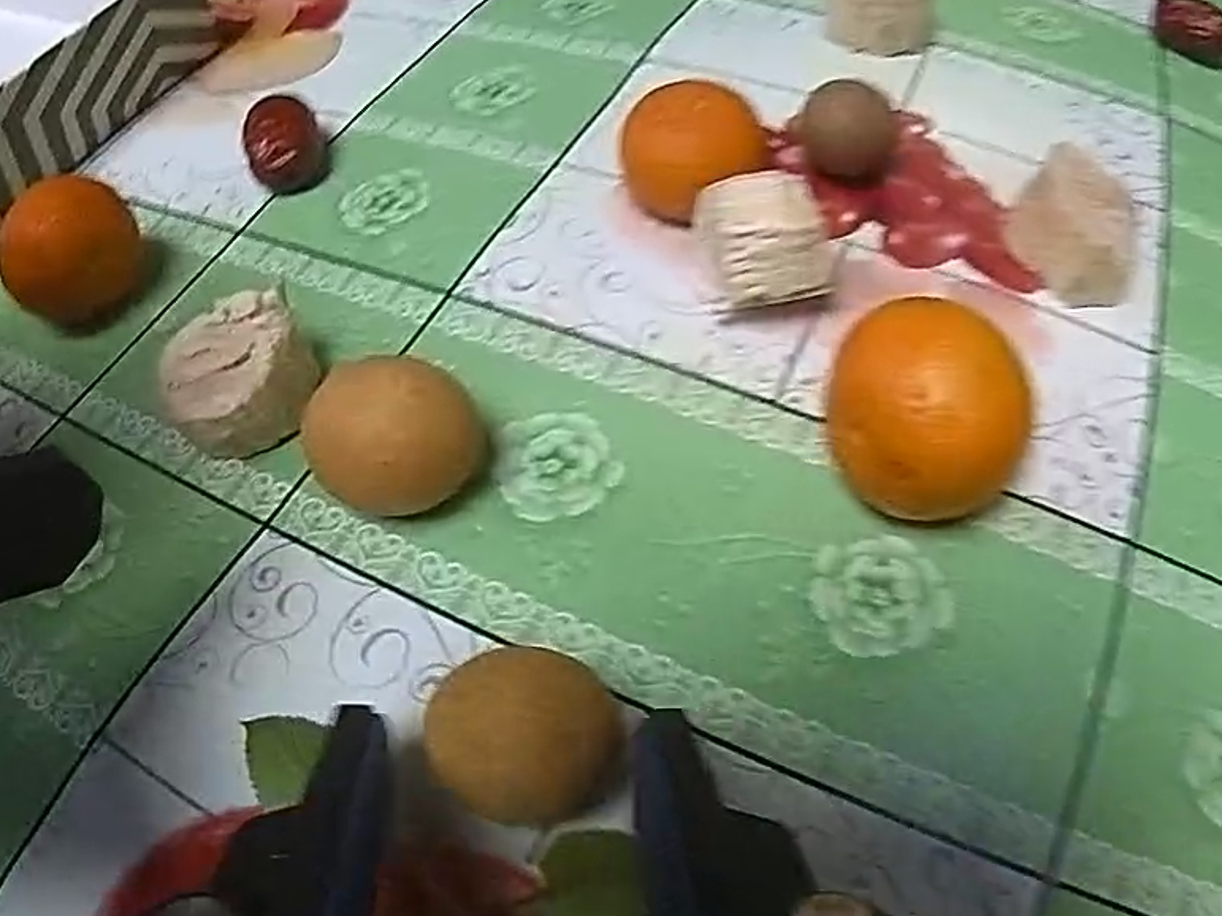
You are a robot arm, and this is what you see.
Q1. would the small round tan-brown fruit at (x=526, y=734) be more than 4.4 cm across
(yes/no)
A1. no

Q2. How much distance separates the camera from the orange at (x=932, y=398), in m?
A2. 0.129 m

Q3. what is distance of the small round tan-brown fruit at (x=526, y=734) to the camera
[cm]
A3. 11.2 cm

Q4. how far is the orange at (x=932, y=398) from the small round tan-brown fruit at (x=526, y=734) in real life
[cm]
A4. 7.4 cm

